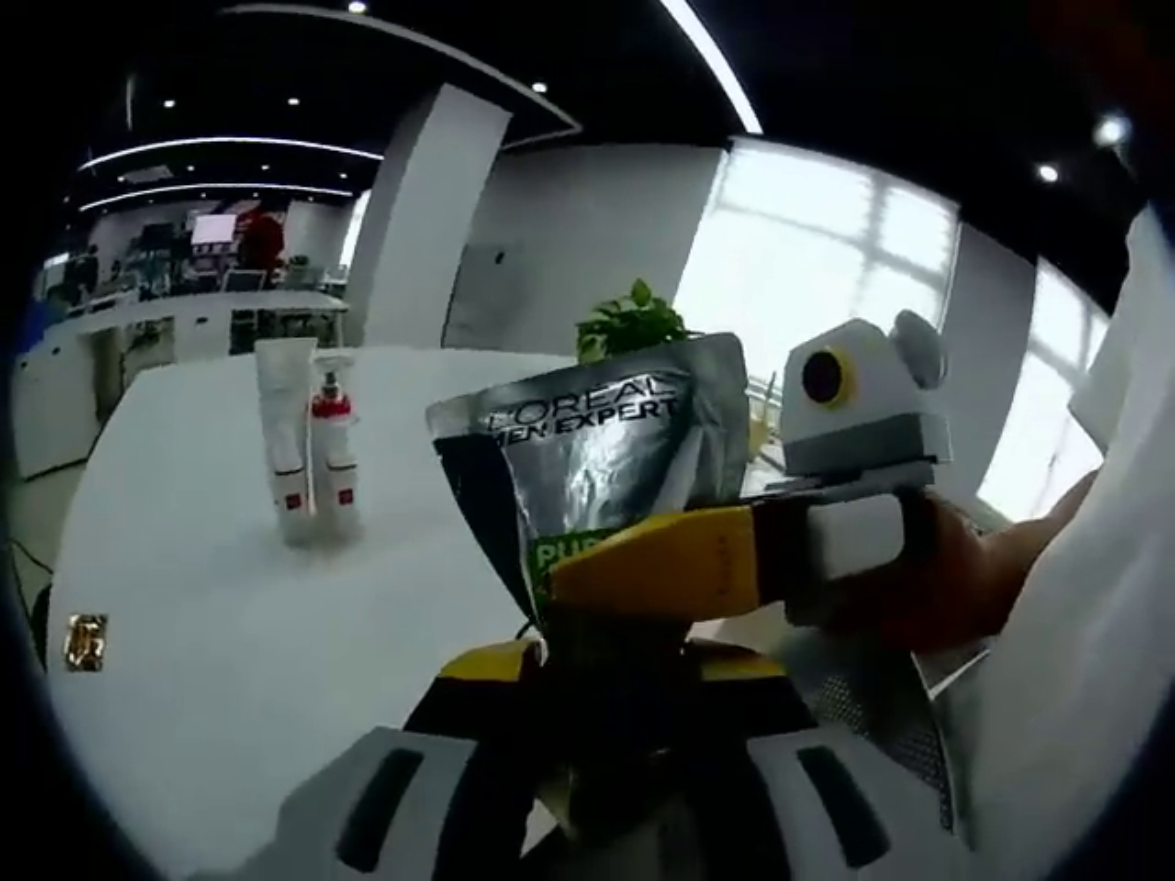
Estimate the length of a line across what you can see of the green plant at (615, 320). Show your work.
Real span ≈ 31.2 cm
Opposite edges: (576, 331), (673, 306)
Span in pixels = √((673 - 576)² + (331 - 306)²) = 100 px
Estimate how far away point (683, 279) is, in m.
2.396
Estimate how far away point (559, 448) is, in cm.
11.8
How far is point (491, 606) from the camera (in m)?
0.309
